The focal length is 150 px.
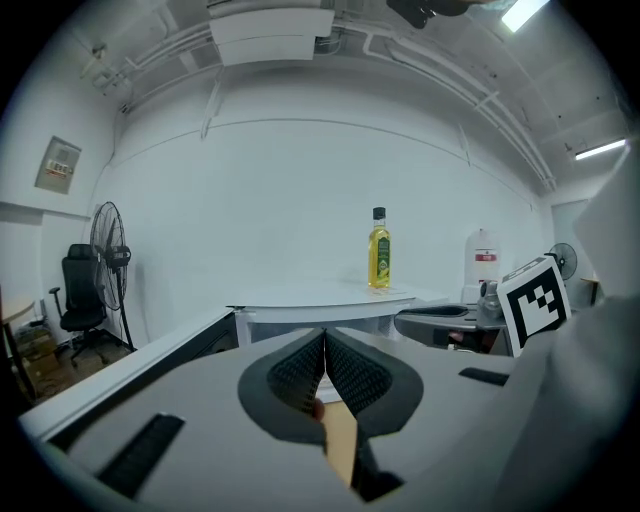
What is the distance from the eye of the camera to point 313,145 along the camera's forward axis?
94.4 cm

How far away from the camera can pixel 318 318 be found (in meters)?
0.241

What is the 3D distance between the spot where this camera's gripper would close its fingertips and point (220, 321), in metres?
0.152

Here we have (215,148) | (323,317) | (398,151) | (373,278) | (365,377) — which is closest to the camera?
(365,377)

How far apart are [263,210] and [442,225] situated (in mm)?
1383

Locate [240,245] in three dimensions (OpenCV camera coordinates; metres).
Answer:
(-0.516, -0.061, 0.897)

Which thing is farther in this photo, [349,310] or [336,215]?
[336,215]

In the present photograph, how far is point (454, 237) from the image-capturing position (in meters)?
1.058

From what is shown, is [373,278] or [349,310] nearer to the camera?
[349,310]

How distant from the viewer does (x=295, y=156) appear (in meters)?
0.931

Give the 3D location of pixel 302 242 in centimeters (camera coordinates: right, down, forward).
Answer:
(-11.6, -7.8, 93.5)

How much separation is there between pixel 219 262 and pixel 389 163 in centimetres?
142.0

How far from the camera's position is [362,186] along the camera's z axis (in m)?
0.976

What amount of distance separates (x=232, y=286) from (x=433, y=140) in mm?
2160

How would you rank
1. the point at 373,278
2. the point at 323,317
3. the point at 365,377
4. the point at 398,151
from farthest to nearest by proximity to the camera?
the point at 398,151, the point at 373,278, the point at 323,317, the point at 365,377

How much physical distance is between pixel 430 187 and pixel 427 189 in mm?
47

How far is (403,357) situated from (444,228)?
4.666ft

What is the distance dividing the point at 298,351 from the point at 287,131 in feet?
4.318

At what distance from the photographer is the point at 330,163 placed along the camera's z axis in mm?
955

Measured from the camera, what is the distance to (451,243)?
105.3 cm

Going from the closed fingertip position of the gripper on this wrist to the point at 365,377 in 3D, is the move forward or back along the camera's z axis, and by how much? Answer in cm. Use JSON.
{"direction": "back", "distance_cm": 4.6}

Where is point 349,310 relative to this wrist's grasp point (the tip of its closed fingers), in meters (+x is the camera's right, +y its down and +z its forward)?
(0.041, 0.043, 0.139)

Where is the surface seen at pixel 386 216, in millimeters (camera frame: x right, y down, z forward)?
(458, -270, 991)

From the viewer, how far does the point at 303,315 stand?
237 millimetres

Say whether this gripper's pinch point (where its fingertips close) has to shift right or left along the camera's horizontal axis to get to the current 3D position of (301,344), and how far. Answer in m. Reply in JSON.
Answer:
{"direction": "left", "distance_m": 0.020}

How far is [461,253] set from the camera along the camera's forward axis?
3.497 ft

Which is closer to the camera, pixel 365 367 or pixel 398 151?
pixel 365 367
